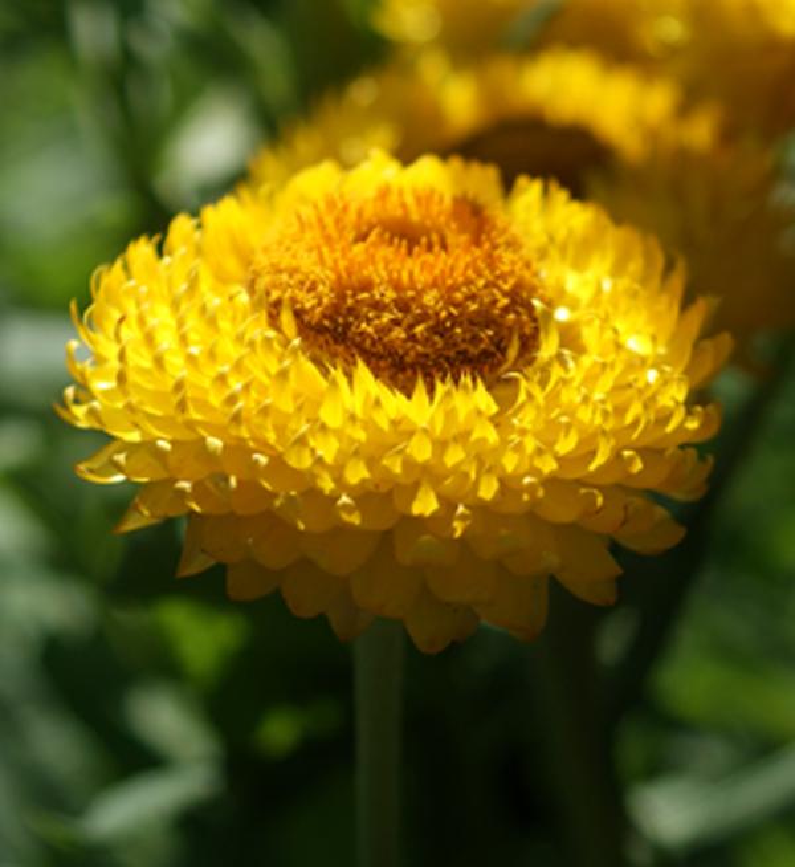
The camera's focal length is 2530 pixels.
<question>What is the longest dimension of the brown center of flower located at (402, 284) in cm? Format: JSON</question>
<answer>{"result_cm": 2.4}</answer>
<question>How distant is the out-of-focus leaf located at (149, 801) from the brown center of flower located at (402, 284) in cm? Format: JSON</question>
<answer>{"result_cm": 7.9}</answer>
